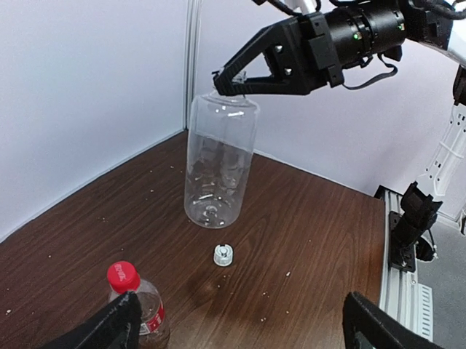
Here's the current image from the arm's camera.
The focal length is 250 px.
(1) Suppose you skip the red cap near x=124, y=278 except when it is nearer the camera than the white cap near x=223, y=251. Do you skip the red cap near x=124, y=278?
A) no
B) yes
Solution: A
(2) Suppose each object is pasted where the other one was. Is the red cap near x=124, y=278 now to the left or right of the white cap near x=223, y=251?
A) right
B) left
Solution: A
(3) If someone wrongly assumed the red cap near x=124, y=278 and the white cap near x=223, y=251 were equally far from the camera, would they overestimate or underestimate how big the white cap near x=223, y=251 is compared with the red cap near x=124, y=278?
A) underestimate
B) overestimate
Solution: A
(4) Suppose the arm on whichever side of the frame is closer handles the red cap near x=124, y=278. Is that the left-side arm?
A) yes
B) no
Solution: A
